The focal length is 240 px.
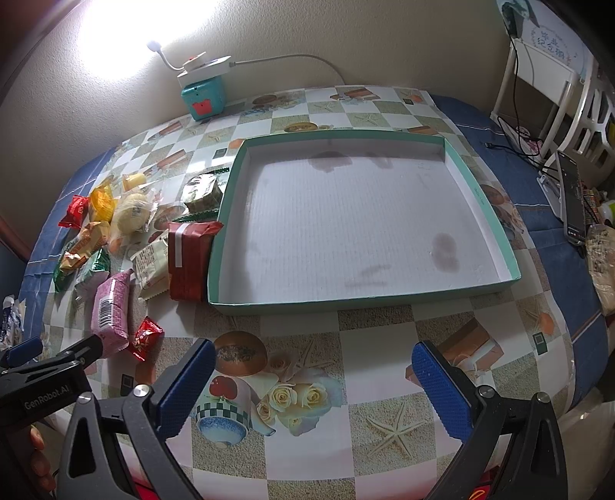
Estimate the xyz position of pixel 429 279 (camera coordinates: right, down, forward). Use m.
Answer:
(0.109, 0.008, 0.200)

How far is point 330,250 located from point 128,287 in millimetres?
225

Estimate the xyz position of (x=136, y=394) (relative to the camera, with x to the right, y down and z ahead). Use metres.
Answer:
(-0.062, 0.044, 0.058)

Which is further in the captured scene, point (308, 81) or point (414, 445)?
point (308, 81)

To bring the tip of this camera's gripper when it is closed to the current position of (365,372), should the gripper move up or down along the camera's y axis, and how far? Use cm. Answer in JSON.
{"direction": "down", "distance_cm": 4.2}

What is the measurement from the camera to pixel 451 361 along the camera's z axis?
163mm

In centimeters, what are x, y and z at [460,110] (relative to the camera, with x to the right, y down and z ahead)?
(34.8, -37.4, 37.5)

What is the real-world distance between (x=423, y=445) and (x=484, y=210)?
0.25 metres

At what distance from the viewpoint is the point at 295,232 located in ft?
0.76

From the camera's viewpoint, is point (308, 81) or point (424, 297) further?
point (308, 81)

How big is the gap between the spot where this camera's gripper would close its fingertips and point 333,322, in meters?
0.06

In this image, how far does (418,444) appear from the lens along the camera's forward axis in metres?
0.13

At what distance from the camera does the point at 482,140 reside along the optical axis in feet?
1.04

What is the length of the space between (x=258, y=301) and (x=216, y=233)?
0.233 feet

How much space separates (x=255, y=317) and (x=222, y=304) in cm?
3.6

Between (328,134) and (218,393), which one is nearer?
(218,393)

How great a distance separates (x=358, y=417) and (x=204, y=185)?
0.29 meters

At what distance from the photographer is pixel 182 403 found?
69mm

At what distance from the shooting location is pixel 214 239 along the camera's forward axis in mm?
196

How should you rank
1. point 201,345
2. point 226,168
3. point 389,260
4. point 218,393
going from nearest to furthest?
1. point 201,345
2. point 218,393
3. point 389,260
4. point 226,168

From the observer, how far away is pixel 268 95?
40.7cm

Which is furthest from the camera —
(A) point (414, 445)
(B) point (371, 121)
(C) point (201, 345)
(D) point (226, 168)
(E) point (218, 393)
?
(B) point (371, 121)

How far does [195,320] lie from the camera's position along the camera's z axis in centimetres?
19.7

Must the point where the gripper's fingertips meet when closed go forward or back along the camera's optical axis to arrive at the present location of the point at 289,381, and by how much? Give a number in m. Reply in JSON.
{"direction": "forward", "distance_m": 0.039}

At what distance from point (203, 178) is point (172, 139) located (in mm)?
241

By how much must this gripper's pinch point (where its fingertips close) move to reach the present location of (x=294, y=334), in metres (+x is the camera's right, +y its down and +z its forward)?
(-0.015, 0.015, 0.059)

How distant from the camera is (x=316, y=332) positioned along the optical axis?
0.19 metres
